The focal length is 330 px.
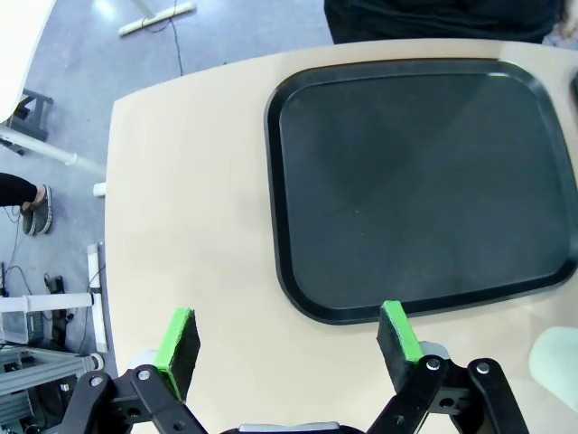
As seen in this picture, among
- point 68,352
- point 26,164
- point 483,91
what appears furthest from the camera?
point 26,164

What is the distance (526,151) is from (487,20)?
0.19 metres

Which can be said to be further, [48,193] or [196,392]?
[48,193]

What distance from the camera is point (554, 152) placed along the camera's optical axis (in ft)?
0.93

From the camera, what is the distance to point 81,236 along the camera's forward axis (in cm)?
134.1

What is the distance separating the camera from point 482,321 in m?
0.28

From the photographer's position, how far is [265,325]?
0.32 meters

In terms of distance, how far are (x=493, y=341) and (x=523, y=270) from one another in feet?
0.26

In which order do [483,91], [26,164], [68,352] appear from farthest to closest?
[26,164] > [68,352] > [483,91]

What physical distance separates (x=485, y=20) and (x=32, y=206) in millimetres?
1928

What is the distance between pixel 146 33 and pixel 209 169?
5.367ft

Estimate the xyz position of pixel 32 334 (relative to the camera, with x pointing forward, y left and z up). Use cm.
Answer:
(122.0, 129.5, -56.3)

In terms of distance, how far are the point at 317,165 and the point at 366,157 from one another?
5.0cm

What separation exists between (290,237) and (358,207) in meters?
0.07

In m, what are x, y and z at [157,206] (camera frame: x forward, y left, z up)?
(0.354, 0.149, 0.019)

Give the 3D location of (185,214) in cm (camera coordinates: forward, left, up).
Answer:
(34.7, 11.2, 1.0)

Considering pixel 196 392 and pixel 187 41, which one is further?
pixel 187 41

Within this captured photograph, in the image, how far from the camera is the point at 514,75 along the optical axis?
29.9 cm

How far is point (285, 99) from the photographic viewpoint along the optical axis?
0.34 meters

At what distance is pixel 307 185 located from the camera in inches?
12.81

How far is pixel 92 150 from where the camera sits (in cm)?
141.1

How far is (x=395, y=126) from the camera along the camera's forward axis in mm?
318

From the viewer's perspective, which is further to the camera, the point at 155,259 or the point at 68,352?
the point at 68,352
